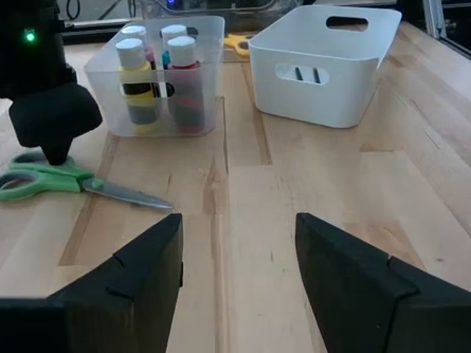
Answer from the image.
the smooth white plastic bin at pixel column 289, row 95 left-right relation to gripper = right
TCP to the scissors at pixel column 33, row 178 along tool axis = 0.210 m
the scissors at pixel column 33, row 178 left-right relation to gripper = left
